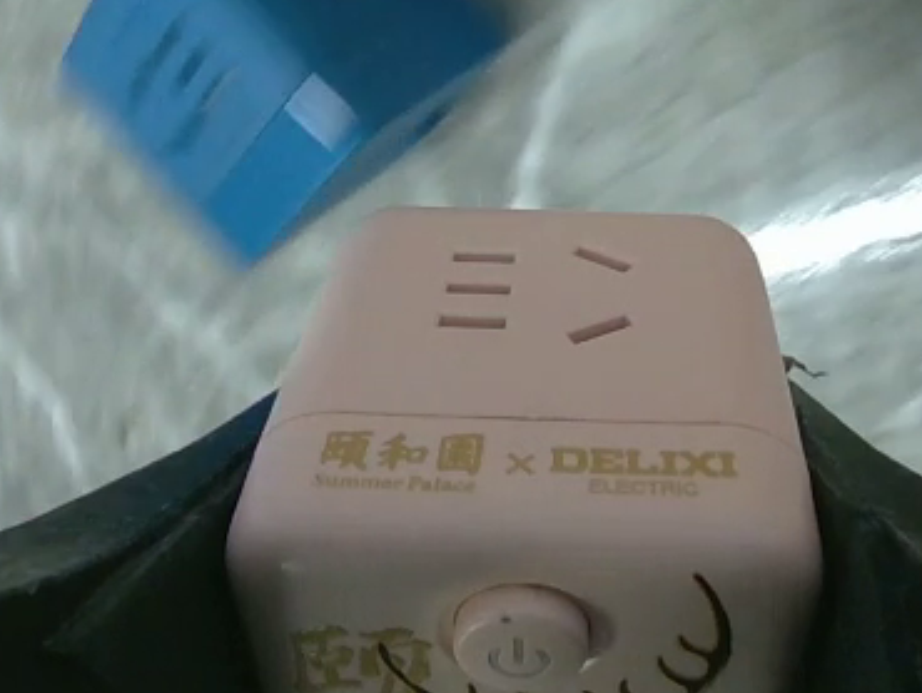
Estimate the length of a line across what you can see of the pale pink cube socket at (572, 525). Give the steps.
True size ≈ 5.6 cm
Opposite edges: (234, 515), (824, 534)
Apparent size = √((824 - 234)² + (534 - 515)²) = 590 px
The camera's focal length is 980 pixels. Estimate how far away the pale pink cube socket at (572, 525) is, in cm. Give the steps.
Distance from the camera = focal length × true size / apparent size = 980 × 5.6 / 590 = 9.3 cm
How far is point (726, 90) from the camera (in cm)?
21.1
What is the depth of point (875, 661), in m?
0.08
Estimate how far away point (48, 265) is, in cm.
35.8
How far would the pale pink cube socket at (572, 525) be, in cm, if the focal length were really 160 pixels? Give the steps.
Distance from the camera = focal length × true size / apparent size = 160 × 5.6 / 590 = 1.5 cm
